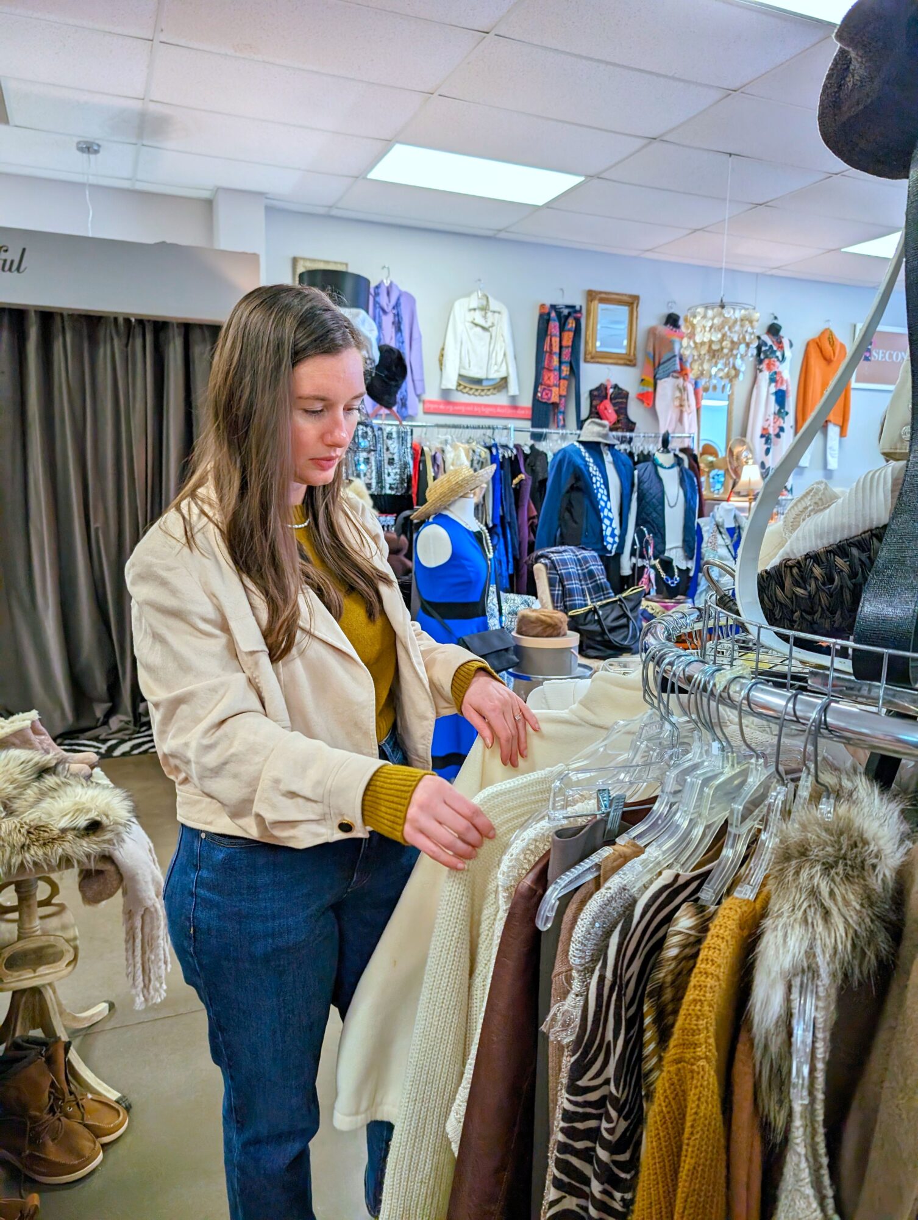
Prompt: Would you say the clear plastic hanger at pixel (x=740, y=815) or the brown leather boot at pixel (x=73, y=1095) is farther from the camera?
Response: The brown leather boot

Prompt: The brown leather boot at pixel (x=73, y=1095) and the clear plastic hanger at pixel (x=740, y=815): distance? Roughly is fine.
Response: Approximately 1.5 metres

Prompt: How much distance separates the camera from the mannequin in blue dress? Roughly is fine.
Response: Approximately 2.9 metres

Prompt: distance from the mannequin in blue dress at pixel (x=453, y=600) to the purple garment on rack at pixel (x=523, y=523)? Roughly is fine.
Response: Approximately 2.0 metres

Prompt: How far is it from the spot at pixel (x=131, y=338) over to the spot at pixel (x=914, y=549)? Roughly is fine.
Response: Approximately 3.1 metres

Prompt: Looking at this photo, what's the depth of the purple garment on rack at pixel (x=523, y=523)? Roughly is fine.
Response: Approximately 4.9 metres

